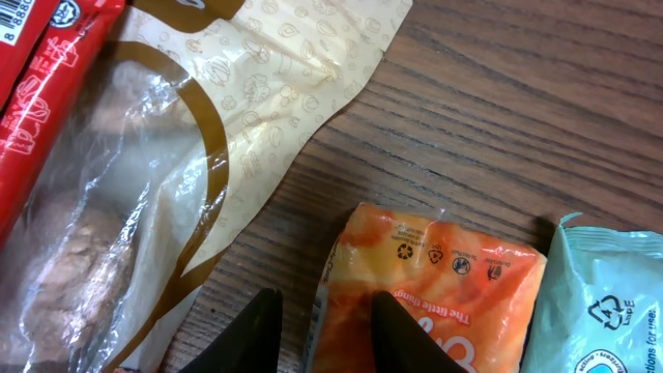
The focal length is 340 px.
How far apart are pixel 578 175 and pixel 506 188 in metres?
0.03

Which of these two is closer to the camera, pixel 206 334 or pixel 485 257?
pixel 485 257

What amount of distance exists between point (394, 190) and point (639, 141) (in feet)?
0.28

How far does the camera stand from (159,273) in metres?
0.10

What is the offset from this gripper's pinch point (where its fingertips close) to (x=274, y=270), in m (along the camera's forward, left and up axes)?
(0.018, 0.018, 0.006)

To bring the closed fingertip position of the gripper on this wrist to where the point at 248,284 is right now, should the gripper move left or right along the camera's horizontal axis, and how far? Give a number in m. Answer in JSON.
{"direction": "left", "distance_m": 0.027}

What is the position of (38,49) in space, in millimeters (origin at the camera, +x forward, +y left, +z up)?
(81, 70, 33)

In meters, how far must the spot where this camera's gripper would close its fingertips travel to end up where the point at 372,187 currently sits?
0.04

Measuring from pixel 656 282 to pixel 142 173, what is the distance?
0.473 ft

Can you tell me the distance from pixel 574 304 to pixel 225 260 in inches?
4.13

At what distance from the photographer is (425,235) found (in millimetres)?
92

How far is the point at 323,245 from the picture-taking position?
0.371ft

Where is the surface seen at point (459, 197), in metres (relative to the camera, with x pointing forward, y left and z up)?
(0.113, -0.044, -0.004)

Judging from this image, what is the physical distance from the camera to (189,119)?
9.2cm

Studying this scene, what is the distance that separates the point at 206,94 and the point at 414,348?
79 mm

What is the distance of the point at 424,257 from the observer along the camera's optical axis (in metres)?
0.09

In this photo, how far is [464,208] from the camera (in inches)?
4.44

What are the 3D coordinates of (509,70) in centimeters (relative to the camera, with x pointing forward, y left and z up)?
(11.5, -6.3, 3.9)

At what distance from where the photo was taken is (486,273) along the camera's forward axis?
0.09 meters

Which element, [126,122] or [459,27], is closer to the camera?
[126,122]

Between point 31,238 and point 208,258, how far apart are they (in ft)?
0.15

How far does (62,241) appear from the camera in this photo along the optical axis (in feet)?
0.28

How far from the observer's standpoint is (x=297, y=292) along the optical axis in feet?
0.37

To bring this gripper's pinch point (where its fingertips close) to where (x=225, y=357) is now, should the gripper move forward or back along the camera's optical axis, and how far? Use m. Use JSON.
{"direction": "back", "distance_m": 0.036}

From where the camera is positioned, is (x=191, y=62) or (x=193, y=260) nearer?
(x=191, y=62)
